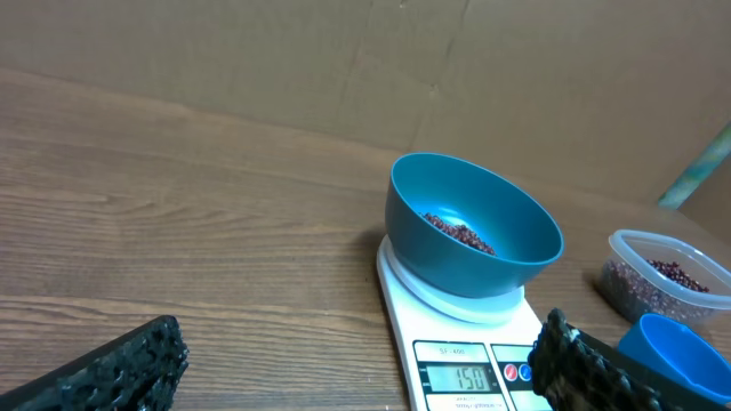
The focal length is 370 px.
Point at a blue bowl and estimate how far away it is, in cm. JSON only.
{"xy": [442, 186], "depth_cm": 41.8}
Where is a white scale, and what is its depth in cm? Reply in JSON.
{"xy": [465, 337], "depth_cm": 31.1}
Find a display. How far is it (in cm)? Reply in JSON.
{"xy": [452, 378], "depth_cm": 27.9}
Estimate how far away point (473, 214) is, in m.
0.420
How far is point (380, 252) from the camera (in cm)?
36.8
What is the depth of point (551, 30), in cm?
60.7
